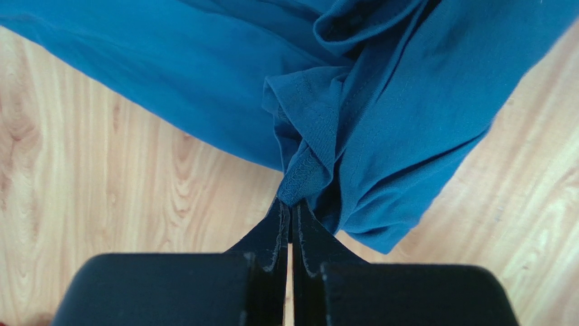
Depth difference? the spot at pixel <256, 14> vs. the spot at pixel <332, 112>. Use millimetres. Roughly is fine. -> Around 78 millimeters deeper.
